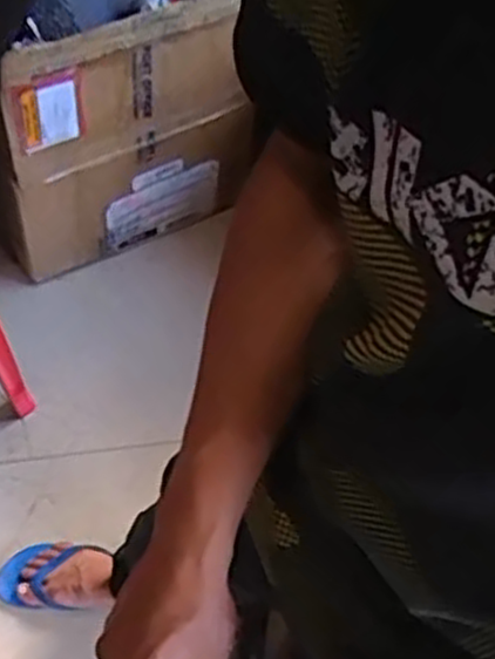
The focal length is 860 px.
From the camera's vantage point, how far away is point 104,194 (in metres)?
1.485

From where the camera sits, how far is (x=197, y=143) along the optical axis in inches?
59.60

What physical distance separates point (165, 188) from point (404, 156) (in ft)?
4.231

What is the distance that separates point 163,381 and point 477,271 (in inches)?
48.49

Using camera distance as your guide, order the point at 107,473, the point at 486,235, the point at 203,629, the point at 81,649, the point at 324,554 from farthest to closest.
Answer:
the point at 107,473
the point at 81,649
the point at 324,554
the point at 203,629
the point at 486,235

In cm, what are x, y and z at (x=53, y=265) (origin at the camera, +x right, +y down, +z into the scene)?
(-35.4, -11.6, 155.9)

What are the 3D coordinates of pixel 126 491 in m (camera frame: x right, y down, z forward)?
(-0.196, 0.263, 1.361)

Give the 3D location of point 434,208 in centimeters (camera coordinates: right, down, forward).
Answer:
(6.0, -3.9, 28.7)

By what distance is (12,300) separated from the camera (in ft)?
5.093

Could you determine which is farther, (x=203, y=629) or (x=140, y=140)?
(x=140, y=140)

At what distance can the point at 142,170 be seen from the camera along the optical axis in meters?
1.492

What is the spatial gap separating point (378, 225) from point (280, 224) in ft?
0.493

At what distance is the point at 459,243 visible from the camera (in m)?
0.282

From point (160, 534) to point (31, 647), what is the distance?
2.899ft

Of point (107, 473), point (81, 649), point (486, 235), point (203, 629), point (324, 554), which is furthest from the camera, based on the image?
point (107, 473)

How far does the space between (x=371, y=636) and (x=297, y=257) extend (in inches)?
8.60

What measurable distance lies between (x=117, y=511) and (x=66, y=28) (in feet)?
2.437

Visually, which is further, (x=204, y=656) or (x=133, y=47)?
(x=133, y=47)

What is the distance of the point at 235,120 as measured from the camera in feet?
5.017

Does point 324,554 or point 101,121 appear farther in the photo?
point 101,121

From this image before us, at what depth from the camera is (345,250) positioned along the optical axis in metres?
0.481

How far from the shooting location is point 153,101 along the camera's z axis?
1383 millimetres

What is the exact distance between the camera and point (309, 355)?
0.490 metres
